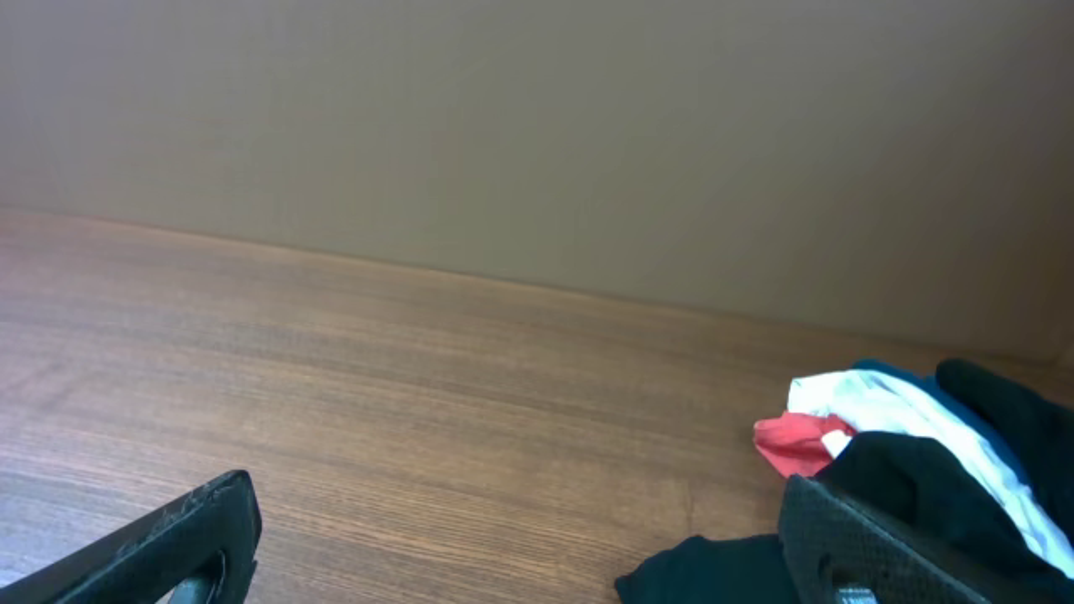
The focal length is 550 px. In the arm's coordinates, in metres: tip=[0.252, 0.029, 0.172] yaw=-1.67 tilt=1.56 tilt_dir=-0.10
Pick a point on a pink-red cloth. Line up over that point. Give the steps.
Pink-red cloth: at (789, 435)
Spot straight below the gripper: below the picture
Error right in the picture ~ 0.204 m
Error up in the picture ~ 0.246 m
Picture right, in the arm's axes = (cos(yaw), sin(yaw)) = (cos(-1.67), sin(-1.67)) = (-0.099, -0.995)
Picture up, in the arm's axes = (-sin(yaw), cos(yaw)) = (0.995, -0.099)
Move = error right * picture right + error up * picture up = 0.204 * (-0.099, -0.995) + 0.246 * (0.995, -0.099) = (0.225, -0.227) m
Target = tip + move = (0.252, 0.029) + (0.225, -0.227) = (0.477, -0.198) m
Length of the move = sqrt(0.225**2 + (-0.227)**2) = 0.320 m
Lined up to begin with (within 0.02 m)? 0.320 >= 0.02, so no
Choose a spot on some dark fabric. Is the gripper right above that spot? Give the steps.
Dark fabric: at (1031, 420)
Spot straight below the gripper: below the picture
Error right in the picture ~ 0.302 m
Error up in the picture ~ 0.188 m
Picture right, in the arm's axes = (cos(yaw), sin(yaw)) = (cos(-1.67), sin(-1.67)) = (-0.099, -0.995)
Picture up, in the arm's axes = (-sin(yaw), cos(yaw)) = (0.995, -0.099)
Move = error right * picture right + error up * picture up = 0.302 * (-0.099, -0.995) + 0.188 * (0.995, -0.099) = (0.157, -0.319) m
Target = tip + move = (0.252, 0.029) + (0.157, -0.319) = (0.409, -0.290) m
Length of the move = sqrt(0.157**2 + (-0.319)**2) = 0.356 m
Lined up (within 0.02 m)? 0.356 >= 0.02, so no
